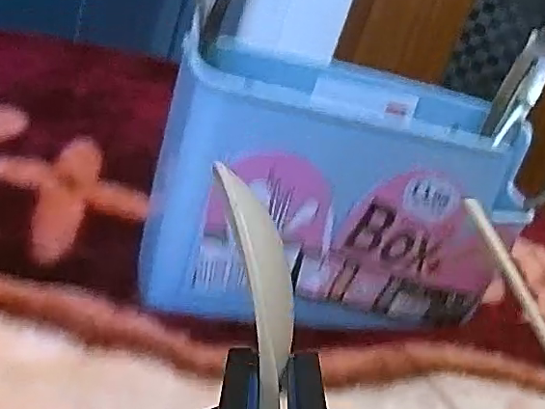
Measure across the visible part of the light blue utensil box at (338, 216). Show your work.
Physical span ≈ 12.8 cm
Edge pixels: (316, 327), (369, 71)
Apparent span = √((369 − 316)² + (327 − 71)²) = 261 px
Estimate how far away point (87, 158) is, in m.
0.340
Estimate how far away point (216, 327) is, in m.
0.258
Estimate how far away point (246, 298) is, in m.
0.266
